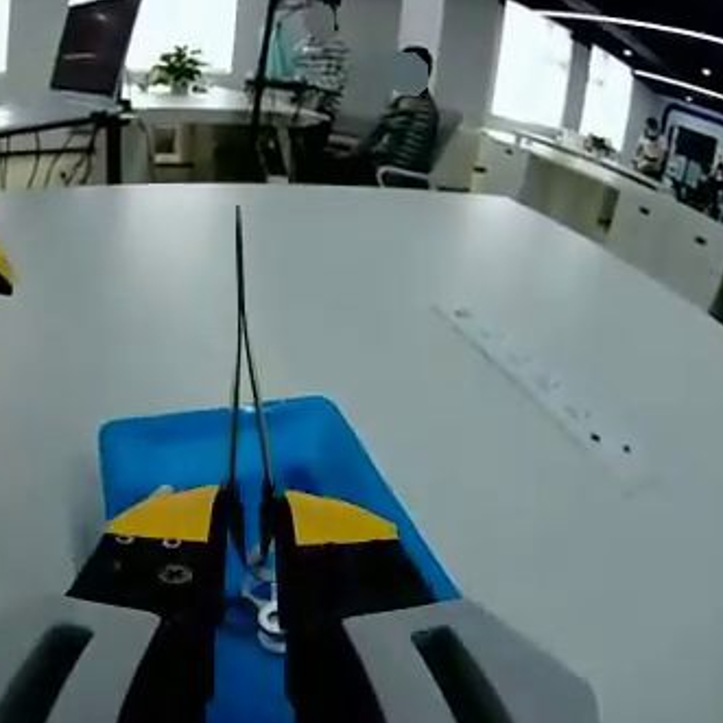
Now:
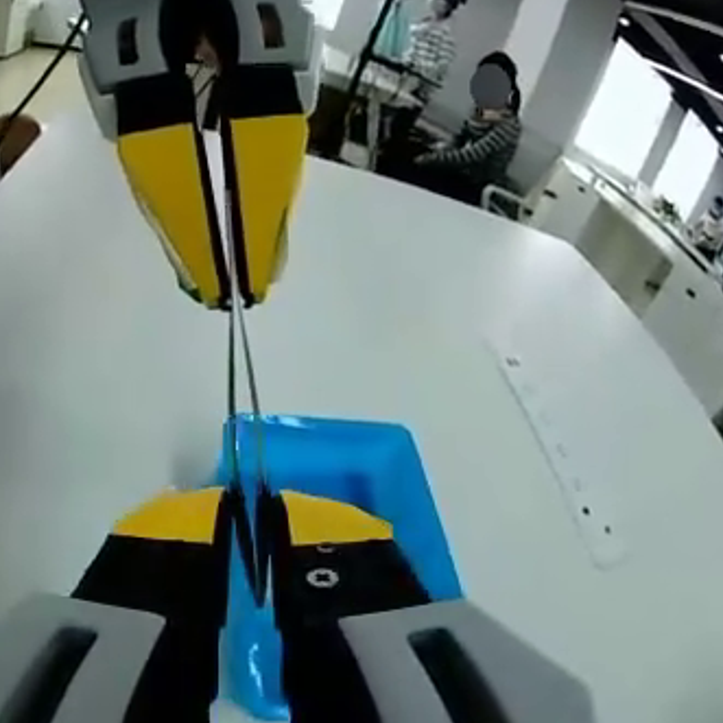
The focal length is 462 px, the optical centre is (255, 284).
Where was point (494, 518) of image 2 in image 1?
[483, 475]
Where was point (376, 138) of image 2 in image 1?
[292, 162]
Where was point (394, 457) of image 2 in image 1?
[324, 433]
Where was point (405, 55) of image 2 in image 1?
[297, 73]
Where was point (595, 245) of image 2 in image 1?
[540, 199]
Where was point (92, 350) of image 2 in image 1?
out of view
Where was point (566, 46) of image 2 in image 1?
[456, 22]
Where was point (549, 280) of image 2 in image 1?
[487, 231]
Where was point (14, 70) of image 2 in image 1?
out of view
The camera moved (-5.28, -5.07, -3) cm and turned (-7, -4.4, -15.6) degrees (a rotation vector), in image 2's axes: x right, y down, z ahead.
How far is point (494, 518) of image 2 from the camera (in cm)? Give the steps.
Same point in image 1: (483, 475)
Lens distortion: too large to triangulate
Depth by eye ≈ 29.1 cm
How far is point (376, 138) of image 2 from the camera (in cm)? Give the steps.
Same point in image 1: (292, 162)
Lens distortion: too large to triangulate
Depth by eye ≈ 230.2 cm
